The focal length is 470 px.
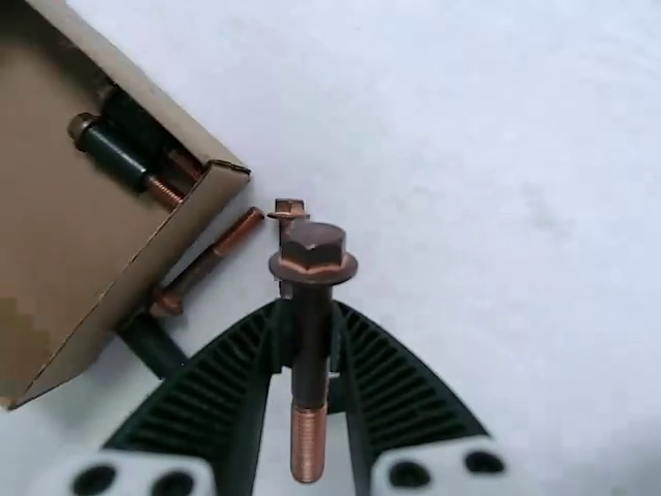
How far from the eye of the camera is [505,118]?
0.23 metres

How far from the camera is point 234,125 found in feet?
0.81

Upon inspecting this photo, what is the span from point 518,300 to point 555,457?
0.263ft

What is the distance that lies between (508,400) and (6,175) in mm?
298

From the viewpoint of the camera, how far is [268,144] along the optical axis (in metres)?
0.24

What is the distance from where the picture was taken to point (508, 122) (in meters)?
0.23

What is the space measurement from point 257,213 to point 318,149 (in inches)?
1.79

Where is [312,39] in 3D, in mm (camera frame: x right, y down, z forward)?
(-9, -105, 238)

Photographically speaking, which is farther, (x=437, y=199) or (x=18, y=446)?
(x=18, y=446)

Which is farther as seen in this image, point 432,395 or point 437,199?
point 437,199

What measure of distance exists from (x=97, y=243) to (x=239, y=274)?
82 millimetres

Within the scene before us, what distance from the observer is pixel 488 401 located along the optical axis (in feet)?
0.77

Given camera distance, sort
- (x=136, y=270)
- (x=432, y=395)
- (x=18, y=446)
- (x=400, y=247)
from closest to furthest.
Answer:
(x=432, y=395)
(x=136, y=270)
(x=400, y=247)
(x=18, y=446)

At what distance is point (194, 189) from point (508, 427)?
7.44 inches

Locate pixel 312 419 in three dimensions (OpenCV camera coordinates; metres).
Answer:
(-0.006, 0.054, 0.146)

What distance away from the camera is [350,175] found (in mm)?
239

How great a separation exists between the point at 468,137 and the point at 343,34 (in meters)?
0.08

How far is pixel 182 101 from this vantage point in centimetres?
24.9

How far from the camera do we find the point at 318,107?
0.24 meters

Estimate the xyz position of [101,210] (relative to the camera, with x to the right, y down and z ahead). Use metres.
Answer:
(-0.126, -0.020, 0.257)

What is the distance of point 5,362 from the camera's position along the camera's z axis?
22.6cm

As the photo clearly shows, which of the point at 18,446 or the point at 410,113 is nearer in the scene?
the point at 410,113

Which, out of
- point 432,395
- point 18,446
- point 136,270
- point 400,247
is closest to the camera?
point 432,395
